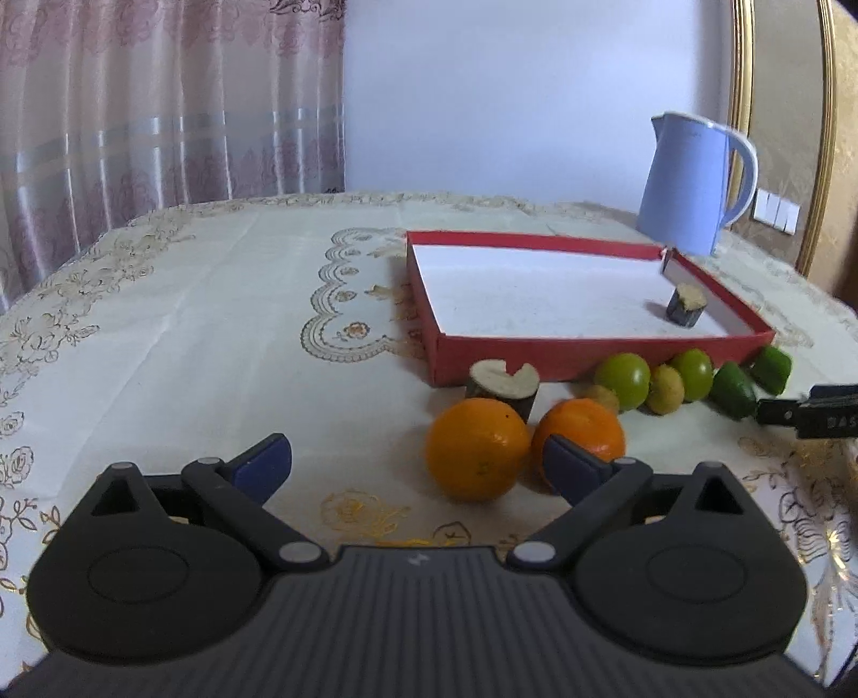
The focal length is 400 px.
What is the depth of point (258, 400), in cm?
21.0
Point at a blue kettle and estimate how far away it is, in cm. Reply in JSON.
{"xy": [683, 204], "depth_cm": 51.2}
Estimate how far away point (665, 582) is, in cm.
4.5
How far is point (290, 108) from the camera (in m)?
1.031
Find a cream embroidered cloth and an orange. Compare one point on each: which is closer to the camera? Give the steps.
Cream embroidered cloth: pixel (209, 328), depth ≈ 26.9 cm
Orange: pixel (478, 444), depth ≈ 14.6 cm
Compare the depths: 14.6 < 26.9
Closer: orange
